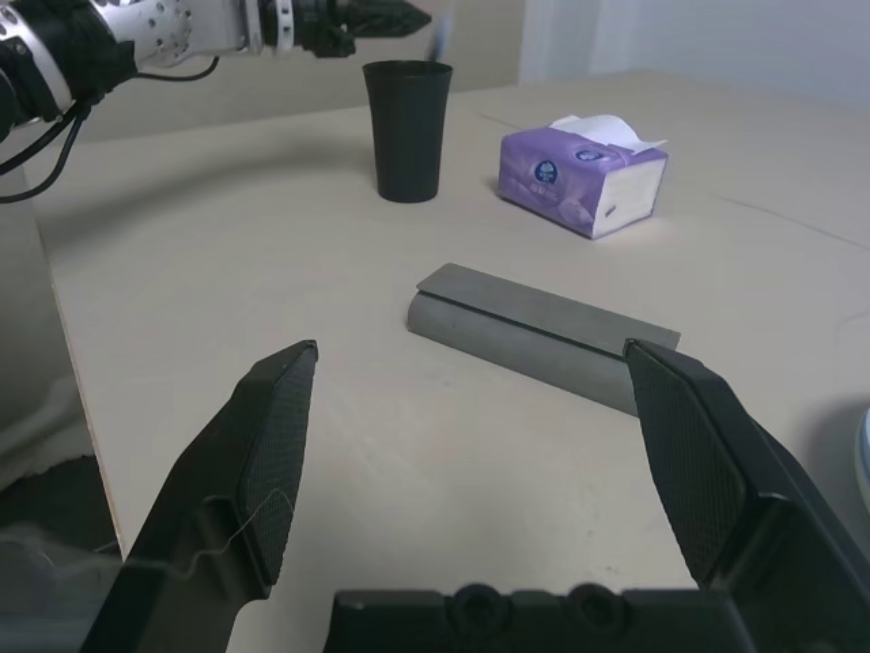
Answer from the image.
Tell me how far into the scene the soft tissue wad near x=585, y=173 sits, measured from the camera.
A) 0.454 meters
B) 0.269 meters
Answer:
A
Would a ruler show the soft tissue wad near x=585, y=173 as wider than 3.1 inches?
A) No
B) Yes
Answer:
B
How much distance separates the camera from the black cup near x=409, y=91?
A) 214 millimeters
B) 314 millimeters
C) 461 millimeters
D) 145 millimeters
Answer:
C
